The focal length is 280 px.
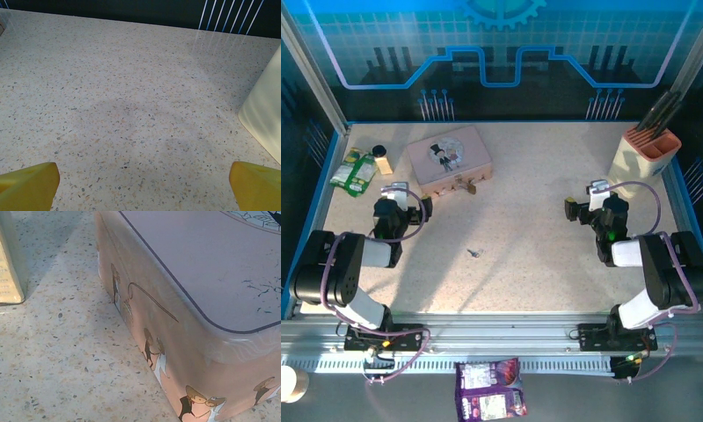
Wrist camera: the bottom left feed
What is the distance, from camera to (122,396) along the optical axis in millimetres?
180

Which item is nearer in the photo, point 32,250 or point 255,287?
point 255,287

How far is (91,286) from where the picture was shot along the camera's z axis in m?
0.255

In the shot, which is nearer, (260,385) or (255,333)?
(255,333)

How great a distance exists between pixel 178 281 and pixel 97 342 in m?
0.103

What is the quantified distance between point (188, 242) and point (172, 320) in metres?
0.043

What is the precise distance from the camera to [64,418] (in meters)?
0.167

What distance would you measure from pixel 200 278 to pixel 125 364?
93mm

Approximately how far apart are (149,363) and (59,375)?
0.061 meters

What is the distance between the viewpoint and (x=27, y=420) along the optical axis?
166 mm

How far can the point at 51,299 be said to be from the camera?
24.2cm

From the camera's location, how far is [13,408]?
17.1 centimetres

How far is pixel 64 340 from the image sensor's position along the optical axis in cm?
21.1

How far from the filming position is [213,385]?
0.423 feet

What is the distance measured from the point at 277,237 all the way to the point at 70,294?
0.543ft

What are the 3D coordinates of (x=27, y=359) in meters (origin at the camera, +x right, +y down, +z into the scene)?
(-0.079, 0.030, 0.198)

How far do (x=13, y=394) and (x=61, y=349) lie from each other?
0.044m

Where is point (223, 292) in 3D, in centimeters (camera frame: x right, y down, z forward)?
(3.6, -1.0, 12.3)

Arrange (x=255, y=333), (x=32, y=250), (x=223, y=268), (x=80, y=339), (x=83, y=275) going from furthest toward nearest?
1. (x=32, y=250)
2. (x=83, y=275)
3. (x=80, y=339)
4. (x=223, y=268)
5. (x=255, y=333)

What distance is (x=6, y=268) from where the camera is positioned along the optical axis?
0.209m

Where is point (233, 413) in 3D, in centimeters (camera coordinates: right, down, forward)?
(5.7, 5.9, 16.7)

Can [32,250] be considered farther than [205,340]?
Yes

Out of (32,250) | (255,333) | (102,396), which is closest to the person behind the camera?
(255,333)
